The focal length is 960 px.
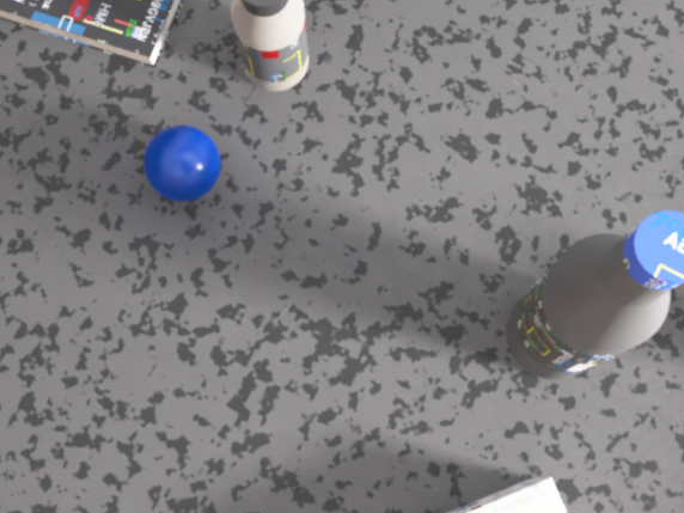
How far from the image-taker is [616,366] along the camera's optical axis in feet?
2.014

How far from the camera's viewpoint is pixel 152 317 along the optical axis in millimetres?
623

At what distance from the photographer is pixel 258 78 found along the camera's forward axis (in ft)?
2.111

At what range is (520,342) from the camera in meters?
0.580

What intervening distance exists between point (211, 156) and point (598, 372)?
28.3cm

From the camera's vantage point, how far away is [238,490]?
59.7 cm

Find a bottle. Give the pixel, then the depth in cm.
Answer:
[604,295], 44.6 cm

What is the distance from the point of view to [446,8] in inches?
26.50

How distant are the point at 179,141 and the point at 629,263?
30.5cm

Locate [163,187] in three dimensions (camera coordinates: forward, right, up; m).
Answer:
(0.605, -0.113, 0.044)

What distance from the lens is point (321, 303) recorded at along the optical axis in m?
0.624

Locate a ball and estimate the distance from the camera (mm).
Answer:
(182,163), 597 mm

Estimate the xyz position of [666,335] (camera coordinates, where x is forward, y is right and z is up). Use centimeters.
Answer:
(61.9, 20.9, -5.1)

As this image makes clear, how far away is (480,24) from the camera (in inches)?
26.38

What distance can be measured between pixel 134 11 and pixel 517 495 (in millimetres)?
403
